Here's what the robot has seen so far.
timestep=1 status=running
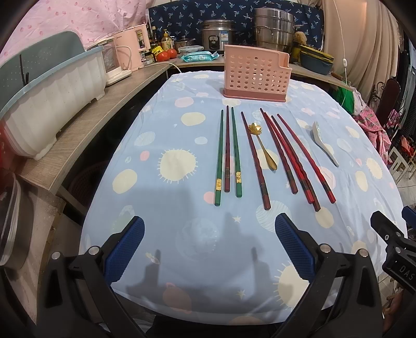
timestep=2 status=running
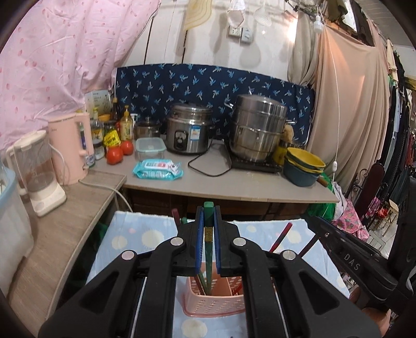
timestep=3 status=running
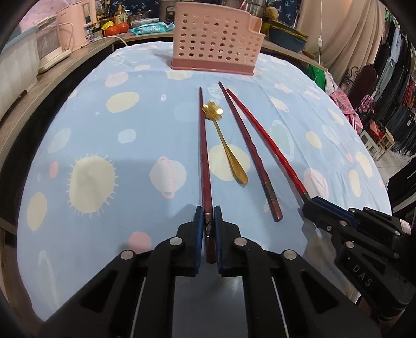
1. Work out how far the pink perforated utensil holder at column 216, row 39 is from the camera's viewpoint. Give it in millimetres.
229 mm
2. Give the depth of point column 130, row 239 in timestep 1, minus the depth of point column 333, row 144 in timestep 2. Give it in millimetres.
-839 mm
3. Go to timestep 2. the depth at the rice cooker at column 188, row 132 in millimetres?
783 mm
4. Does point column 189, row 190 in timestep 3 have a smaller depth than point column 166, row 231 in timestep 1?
Yes
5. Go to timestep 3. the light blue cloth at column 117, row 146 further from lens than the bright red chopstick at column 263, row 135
No
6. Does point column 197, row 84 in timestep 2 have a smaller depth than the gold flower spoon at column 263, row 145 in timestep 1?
No
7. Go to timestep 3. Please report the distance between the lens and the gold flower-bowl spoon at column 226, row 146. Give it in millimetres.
176 mm
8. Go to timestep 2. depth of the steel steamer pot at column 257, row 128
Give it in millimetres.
713 mm
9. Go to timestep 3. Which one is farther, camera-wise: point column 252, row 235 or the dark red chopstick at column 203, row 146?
The dark red chopstick at column 203, row 146
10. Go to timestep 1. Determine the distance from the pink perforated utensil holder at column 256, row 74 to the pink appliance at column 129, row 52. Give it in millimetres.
622 mm
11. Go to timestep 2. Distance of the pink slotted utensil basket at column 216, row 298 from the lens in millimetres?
164 mm
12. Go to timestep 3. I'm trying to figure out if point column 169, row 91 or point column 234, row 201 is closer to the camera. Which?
Point column 234, row 201
